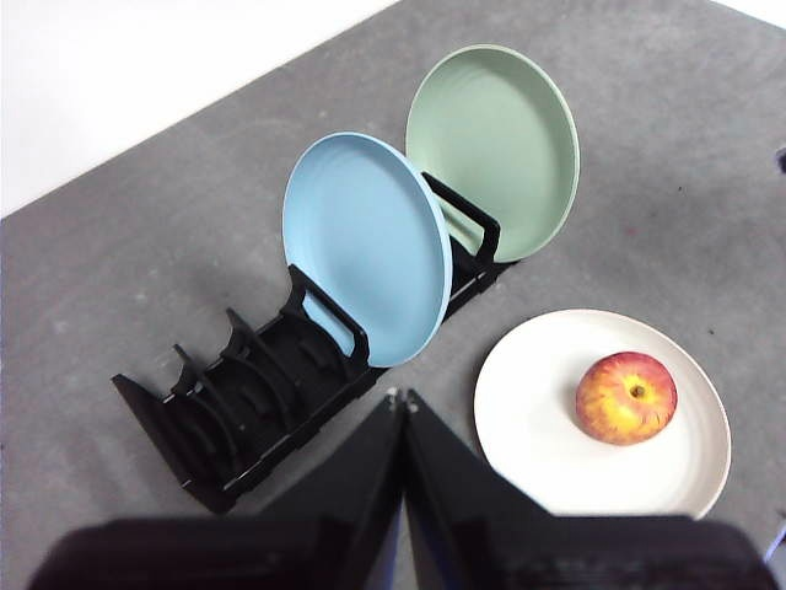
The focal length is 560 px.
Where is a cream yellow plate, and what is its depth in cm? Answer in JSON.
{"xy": [540, 407], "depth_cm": 49.4}
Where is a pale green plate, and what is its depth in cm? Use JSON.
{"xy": [498, 148], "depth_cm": 53.4}
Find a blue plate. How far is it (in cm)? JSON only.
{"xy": [362, 246], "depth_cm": 49.9}
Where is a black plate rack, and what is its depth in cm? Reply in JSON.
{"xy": [247, 419], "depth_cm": 48.6}
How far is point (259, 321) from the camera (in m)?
0.566
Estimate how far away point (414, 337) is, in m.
0.467
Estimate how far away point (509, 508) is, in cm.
8.0
